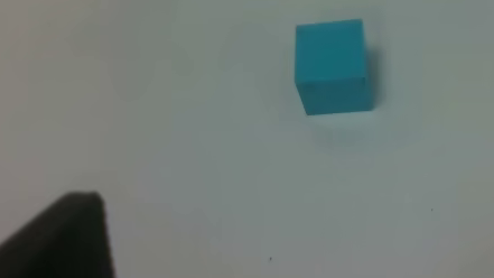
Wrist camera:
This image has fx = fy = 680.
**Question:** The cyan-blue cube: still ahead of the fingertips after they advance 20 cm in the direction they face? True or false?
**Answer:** True.

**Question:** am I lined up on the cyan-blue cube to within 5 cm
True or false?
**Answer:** False.

